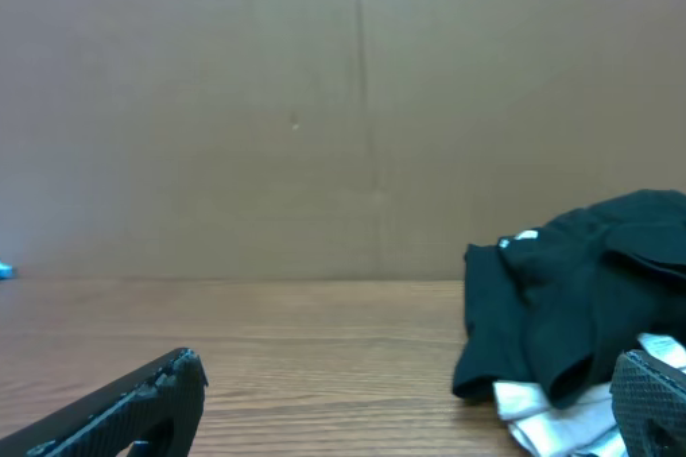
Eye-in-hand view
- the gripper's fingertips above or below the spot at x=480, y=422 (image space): above
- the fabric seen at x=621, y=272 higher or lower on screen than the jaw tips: higher
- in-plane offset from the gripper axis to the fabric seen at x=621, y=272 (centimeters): right 15.3 and down 9.9
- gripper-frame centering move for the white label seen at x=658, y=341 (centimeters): right 18.6 and down 15.1
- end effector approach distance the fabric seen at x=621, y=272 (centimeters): 19.7
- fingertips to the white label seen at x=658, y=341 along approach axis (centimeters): 18.4
